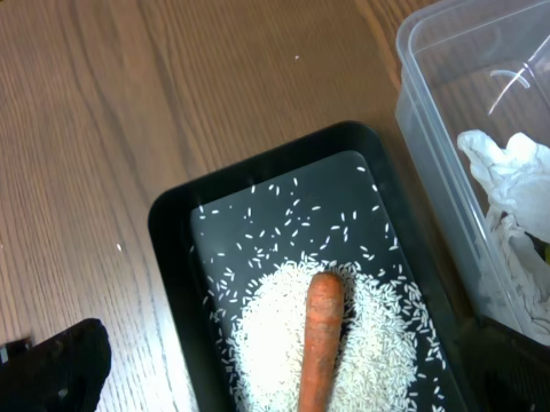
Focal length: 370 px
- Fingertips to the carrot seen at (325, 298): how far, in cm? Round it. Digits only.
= 18
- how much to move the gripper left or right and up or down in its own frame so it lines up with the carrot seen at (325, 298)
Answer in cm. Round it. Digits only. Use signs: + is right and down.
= (3, 10)
